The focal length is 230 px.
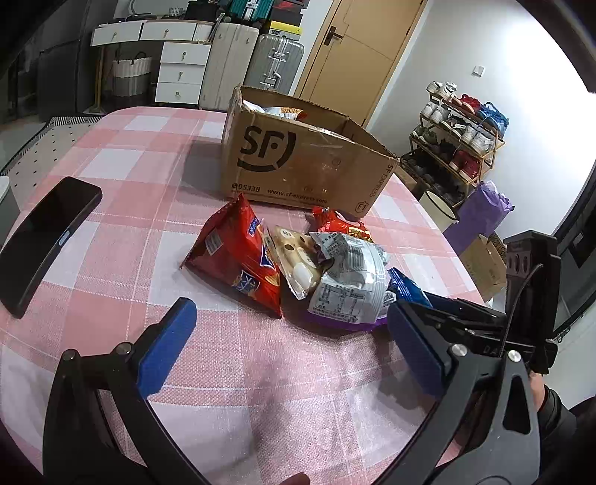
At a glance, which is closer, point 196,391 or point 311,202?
point 196,391

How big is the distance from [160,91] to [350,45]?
7.435 ft

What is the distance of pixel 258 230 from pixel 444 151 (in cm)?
234.3

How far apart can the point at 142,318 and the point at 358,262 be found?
0.652ft

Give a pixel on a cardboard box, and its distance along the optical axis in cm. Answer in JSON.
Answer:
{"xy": [298, 164], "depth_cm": 28.6}

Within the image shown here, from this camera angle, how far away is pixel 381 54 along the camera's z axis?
7.223 ft

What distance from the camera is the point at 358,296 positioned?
18.3 centimetres

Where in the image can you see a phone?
[40, 243]

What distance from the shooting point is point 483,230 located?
4.529ft

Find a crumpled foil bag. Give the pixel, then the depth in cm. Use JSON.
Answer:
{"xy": [350, 280], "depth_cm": 18.9}

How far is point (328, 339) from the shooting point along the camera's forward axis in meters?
0.219

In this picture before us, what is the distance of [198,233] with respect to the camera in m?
0.253

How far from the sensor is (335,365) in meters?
0.200

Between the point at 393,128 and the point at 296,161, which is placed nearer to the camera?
the point at 296,161

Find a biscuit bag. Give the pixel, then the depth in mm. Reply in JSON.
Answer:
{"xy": [238, 257], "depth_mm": 188}

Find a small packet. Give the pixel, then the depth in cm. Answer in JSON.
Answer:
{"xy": [343, 223], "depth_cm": 27.7}

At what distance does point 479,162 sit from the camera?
144.3 cm

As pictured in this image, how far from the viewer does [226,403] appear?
5.69 inches

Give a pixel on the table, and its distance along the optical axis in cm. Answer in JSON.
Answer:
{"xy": [111, 179], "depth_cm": 25.6}

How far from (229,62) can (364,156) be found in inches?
80.68

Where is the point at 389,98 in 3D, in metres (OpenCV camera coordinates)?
(1.389, -1.977, 2.654)

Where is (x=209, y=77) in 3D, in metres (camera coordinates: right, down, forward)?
(-0.765, -1.460, 1.651)

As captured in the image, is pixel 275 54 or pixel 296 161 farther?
pixel 275 54
